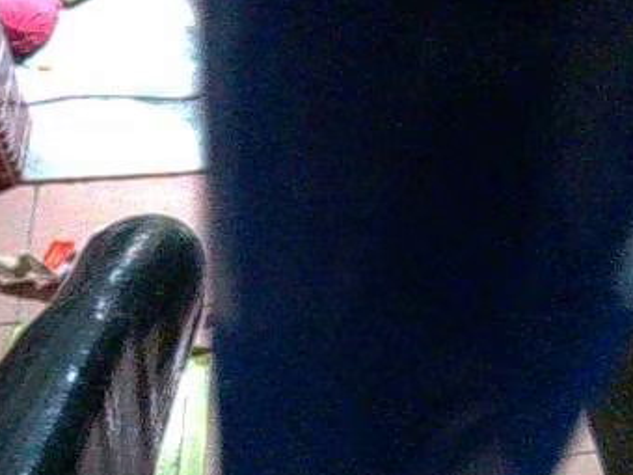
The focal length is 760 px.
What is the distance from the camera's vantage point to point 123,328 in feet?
0.241

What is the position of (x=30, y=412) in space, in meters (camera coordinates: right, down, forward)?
(-0.023, 0.014, 0.061)

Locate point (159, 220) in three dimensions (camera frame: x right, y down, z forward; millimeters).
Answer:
(-20, -2, 97)

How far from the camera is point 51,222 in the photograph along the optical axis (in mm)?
1185

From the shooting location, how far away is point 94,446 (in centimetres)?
6.3

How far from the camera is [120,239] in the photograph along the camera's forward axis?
9.1 cm

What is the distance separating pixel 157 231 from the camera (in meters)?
0.094

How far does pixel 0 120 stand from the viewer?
3.780ft

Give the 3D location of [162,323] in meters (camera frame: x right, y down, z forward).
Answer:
(-0.017, 0.009, 0.082)

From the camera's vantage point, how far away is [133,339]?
74 millimetres

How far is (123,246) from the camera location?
89mm

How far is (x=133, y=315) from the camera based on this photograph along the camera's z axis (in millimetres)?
76
